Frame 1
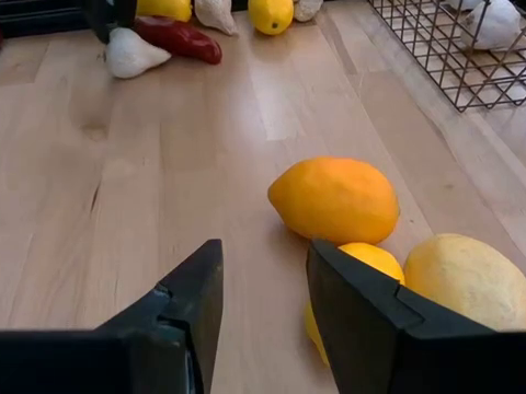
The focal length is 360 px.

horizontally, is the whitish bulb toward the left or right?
left
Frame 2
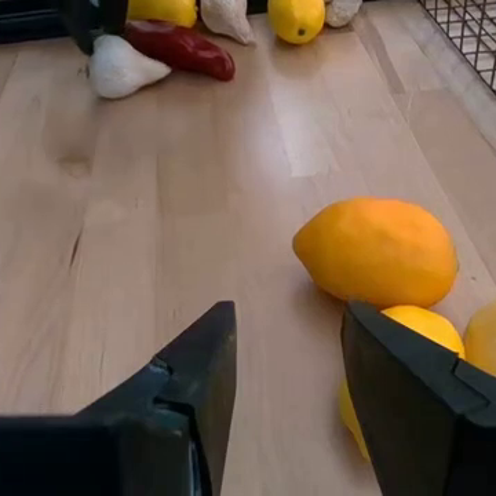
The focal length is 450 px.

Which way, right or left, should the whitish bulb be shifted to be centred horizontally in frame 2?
right
